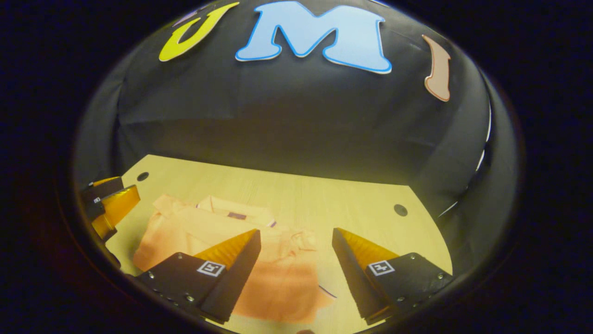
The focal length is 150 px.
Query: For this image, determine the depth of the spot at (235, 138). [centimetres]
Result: The distance from the camera to the spot at (235, 138) is 35.8 centimetres.
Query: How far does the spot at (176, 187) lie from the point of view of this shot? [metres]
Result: In this image, the depth of the spot at (176, 187) is roughly 0.304 metres.
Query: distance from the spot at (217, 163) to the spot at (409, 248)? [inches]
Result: As the crow flies, the spot at (217, 163) to the spot at (409, 248) is 23.8 inches.
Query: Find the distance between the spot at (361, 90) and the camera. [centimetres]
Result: The spot at (361, 90) lies at roughly 26.2 centimetres from the camera.
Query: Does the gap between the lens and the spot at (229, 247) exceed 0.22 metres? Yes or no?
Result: No.
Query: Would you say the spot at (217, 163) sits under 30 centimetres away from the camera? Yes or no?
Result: No.
